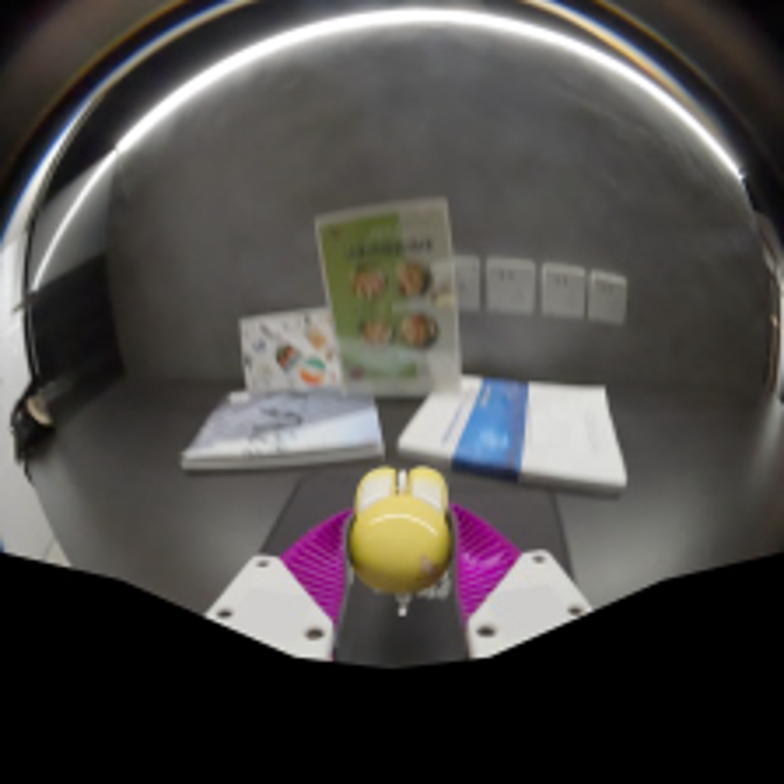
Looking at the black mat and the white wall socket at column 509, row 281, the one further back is the white wall socket.
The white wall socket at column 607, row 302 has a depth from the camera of 46 cm.
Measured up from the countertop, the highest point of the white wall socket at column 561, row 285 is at 23 cm.
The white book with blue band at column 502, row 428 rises 3 cm from the countertop.
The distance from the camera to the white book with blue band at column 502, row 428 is 39 cm.
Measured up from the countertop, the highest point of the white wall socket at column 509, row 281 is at 23 cm.
